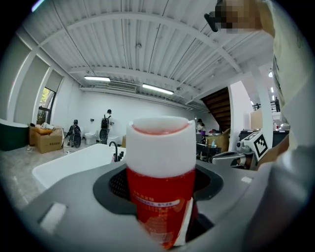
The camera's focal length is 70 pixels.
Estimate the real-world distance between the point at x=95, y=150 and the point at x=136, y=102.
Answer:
~292 cm
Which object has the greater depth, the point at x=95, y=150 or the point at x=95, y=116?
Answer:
the point at x=95, y=116
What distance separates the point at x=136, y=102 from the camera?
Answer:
~348 cm
